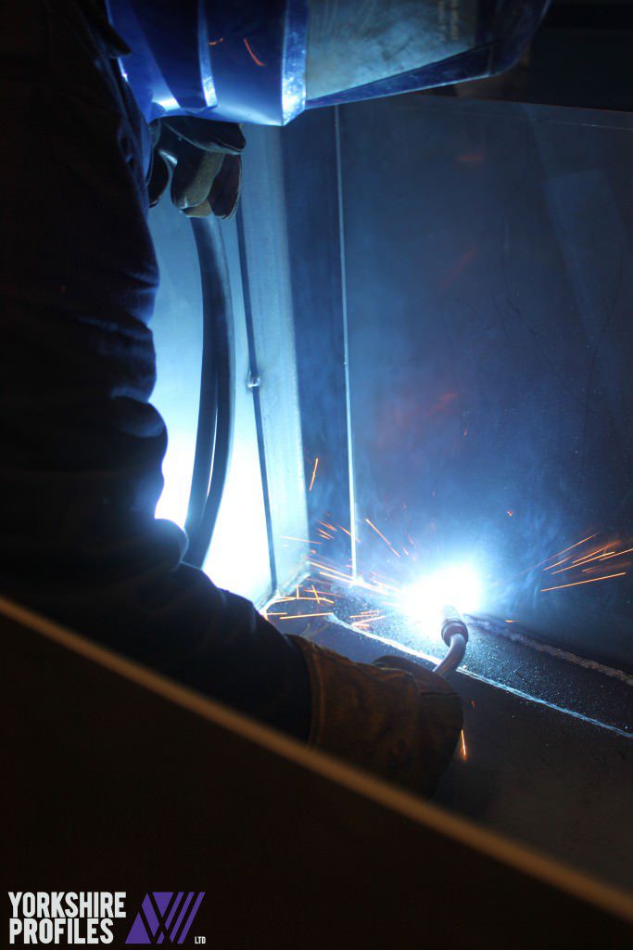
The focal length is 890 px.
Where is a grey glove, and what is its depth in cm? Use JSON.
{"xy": [196, 164], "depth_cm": 93.1}
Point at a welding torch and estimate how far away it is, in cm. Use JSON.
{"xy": [451, 640], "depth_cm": 106.3}
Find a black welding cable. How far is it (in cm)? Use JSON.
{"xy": [210, 391], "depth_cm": 108.7}
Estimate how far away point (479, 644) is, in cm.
117.1
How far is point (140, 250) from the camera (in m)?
0.68
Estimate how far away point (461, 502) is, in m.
1.18
